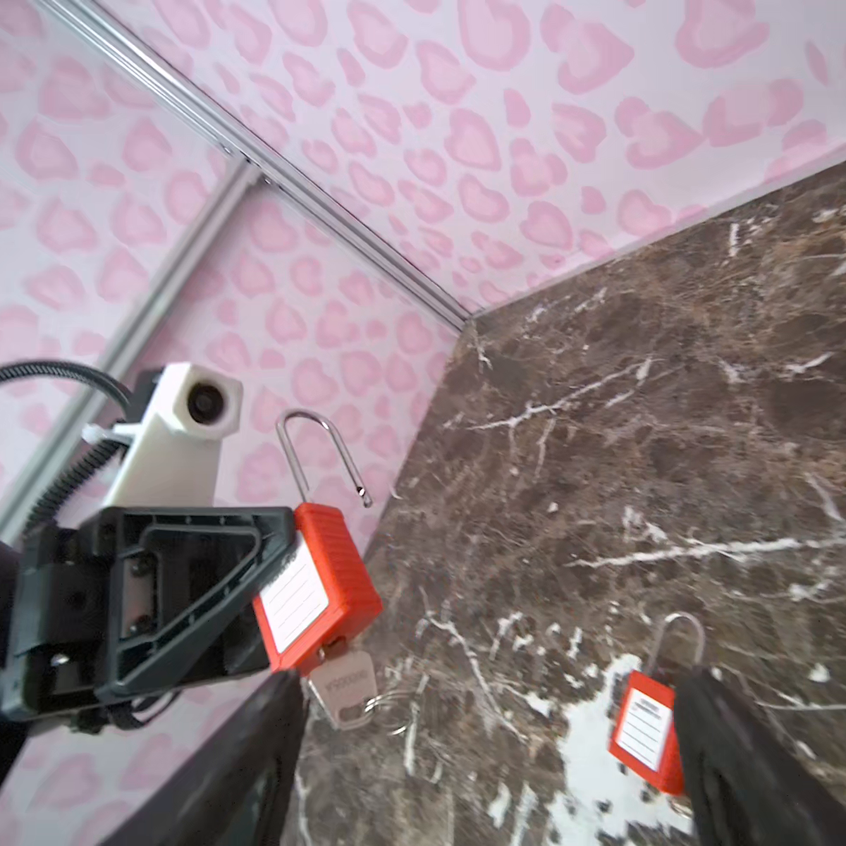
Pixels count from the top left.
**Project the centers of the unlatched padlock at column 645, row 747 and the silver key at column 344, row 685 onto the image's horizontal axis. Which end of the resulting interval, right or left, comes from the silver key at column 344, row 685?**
left

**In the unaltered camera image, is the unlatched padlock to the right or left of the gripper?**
right

